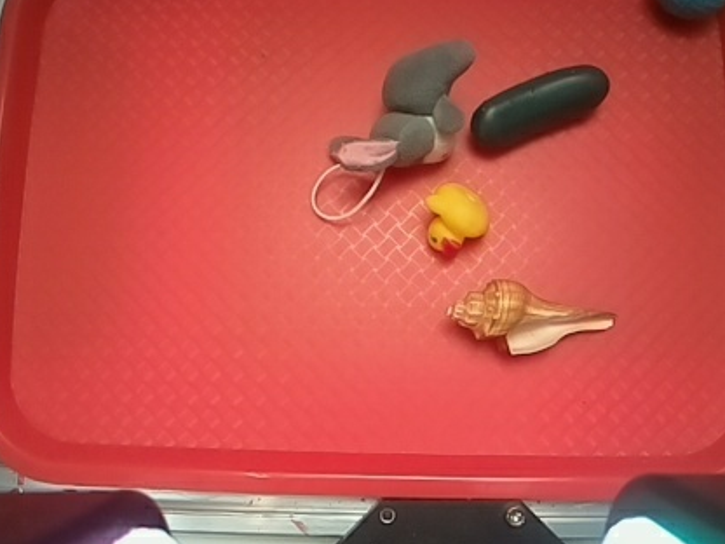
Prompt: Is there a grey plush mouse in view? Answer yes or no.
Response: Yes

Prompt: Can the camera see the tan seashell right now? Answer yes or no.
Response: Yes

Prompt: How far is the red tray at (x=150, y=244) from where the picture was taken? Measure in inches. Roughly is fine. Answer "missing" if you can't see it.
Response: Depth: 13 inches.

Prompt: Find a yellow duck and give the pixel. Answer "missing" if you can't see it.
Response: (x=455, y=215)

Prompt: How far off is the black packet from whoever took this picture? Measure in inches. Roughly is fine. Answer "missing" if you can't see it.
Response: missing

